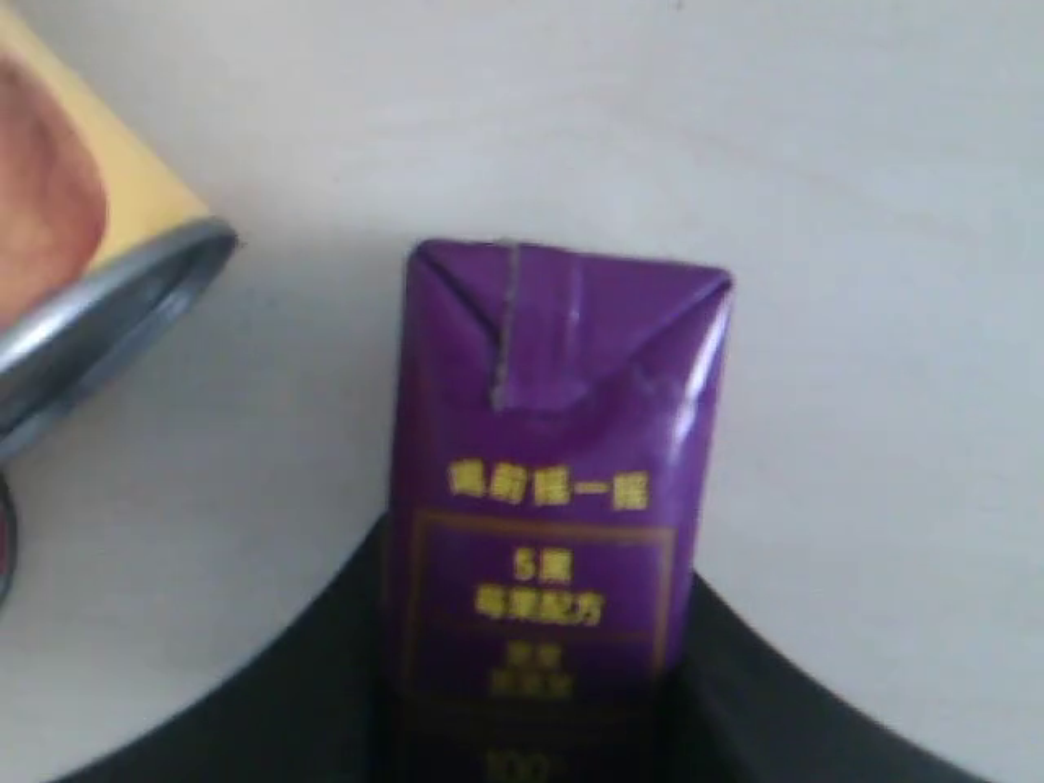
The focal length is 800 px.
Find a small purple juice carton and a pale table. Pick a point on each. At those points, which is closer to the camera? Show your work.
Small purple juice carton: pixel (555, 423), depth ≈ 7.0 cm
Pale table: pixel (849, 196), depth ≈ 11.8 cm
Depths: 7.0 < 11.8
Closer to the camera: small purple juice carton
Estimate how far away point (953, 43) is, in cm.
11.2
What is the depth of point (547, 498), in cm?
7.1
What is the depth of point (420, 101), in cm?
13.0
